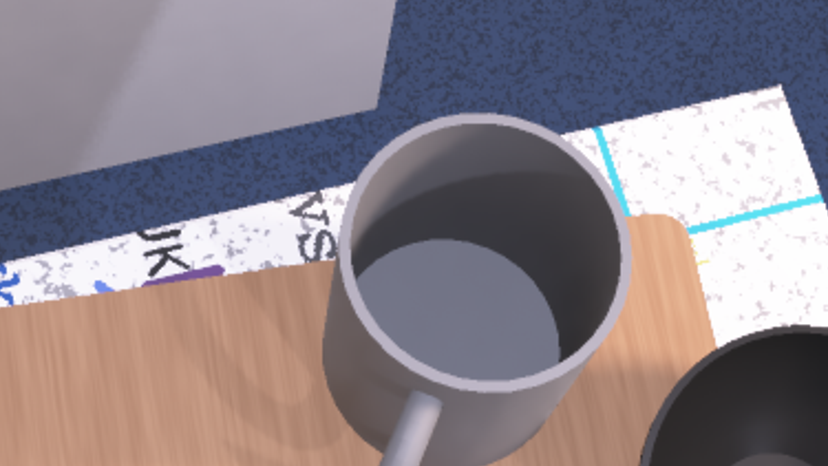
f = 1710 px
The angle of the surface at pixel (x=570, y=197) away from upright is 0 degrees.
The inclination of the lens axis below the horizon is 70 degrees.
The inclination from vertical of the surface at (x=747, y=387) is 37 degrees.
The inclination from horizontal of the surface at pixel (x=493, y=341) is 0 degrees.
